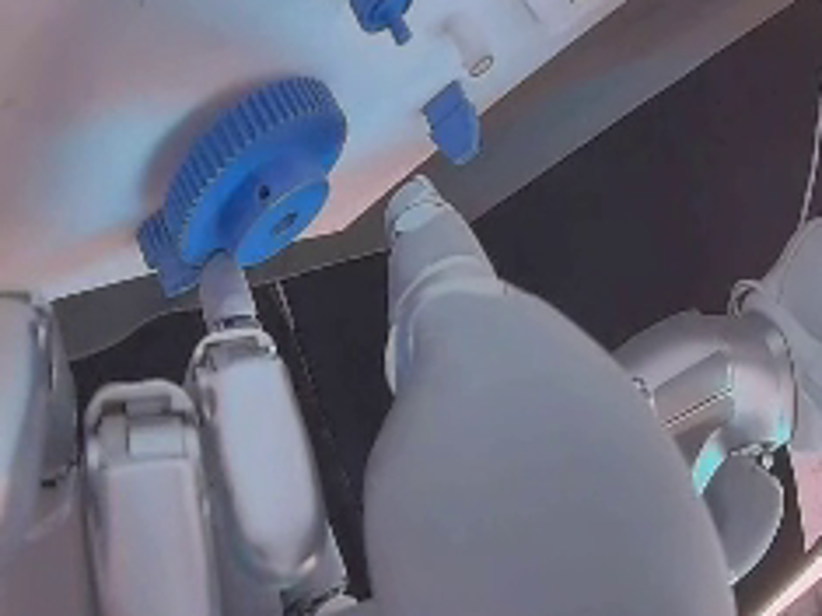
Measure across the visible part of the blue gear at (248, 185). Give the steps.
Actual size ≈ 7.6 cm
Endpoints: (159, 275), (335, 100)
Size in pixels = √((335 - 159)² + (275 - 100)²) = 248 px
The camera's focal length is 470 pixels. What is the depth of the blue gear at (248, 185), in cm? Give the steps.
Distance = focal length · actual size / size in pixels = 470 · 7.6 / 248 = 14.4 cm
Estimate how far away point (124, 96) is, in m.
0.10
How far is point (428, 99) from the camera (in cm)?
19.6
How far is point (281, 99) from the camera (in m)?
0.13
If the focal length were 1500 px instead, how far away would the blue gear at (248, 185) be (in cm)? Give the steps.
Distance = focal length · actual size / size in pixels = 1500 · 7.6 / 248 = 46.0 cm
